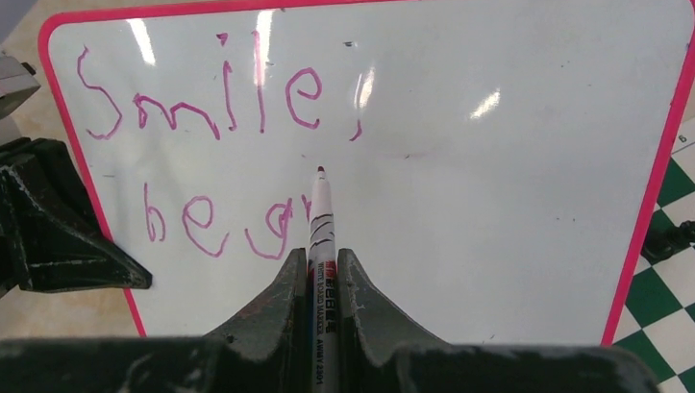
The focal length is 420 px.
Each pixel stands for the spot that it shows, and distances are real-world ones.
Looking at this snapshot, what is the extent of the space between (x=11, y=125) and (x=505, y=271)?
341mm

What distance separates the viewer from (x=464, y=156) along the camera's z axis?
0.734 ft

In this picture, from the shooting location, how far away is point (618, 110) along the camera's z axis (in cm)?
19.9

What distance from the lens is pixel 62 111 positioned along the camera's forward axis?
0.259 m

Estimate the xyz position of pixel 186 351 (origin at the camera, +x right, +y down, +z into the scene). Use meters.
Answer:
(-0.013, 0.013, 0.033)

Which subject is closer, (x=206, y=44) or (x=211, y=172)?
(x=206, y=44)

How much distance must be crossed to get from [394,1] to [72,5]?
55.9cm

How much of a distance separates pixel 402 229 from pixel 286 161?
0.263 ft

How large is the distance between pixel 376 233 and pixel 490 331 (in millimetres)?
105

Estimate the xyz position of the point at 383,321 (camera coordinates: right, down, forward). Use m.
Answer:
(0.007, 0.025, 0.083)

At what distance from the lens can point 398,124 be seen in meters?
0.223

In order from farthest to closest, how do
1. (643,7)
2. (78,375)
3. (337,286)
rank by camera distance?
(643,7) > (337,286) > (78,375)

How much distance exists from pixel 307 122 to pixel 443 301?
14.5 cm

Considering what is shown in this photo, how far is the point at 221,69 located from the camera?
22.8 cm

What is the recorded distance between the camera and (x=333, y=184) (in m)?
0.248

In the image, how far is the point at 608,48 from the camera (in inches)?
7.41

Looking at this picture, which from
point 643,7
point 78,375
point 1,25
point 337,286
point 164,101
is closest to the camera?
point 78,375

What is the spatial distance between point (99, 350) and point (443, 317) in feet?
0.885

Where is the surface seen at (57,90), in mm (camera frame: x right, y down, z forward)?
(-181, -66, 253)

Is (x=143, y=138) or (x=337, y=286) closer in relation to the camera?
(x=337, y=286)

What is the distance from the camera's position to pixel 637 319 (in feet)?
1.097

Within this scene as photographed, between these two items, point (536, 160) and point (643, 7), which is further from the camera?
point (536, 160)

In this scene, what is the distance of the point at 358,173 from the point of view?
241mm
